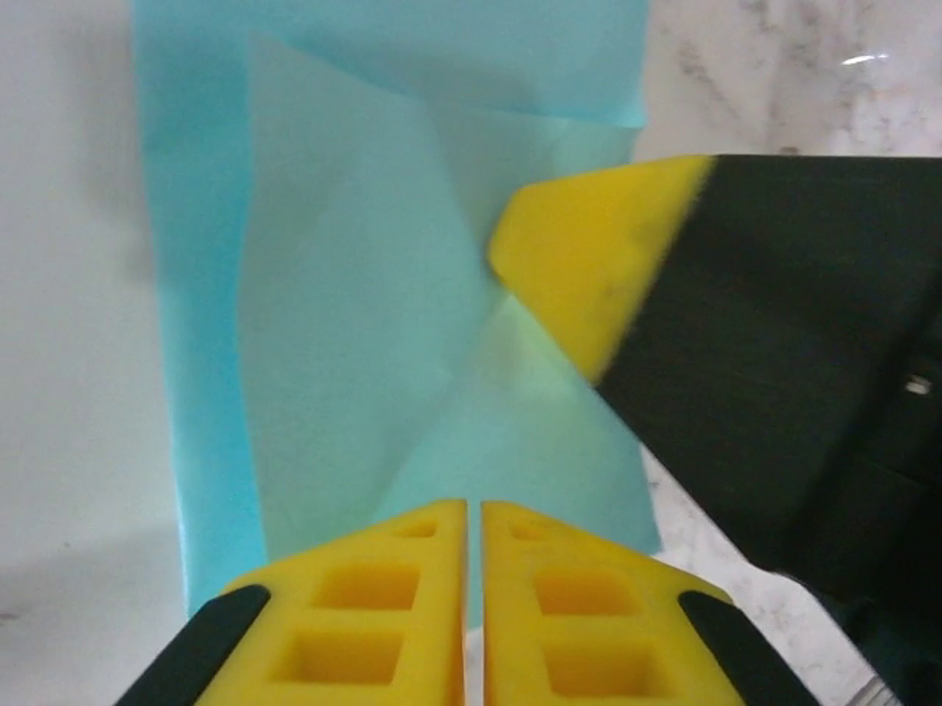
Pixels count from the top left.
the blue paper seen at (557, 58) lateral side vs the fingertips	right
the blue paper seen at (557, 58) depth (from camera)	0.109 m
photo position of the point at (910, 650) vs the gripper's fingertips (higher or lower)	lower
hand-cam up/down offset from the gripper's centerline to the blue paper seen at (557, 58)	0.067 m up
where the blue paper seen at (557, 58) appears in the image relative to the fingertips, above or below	above
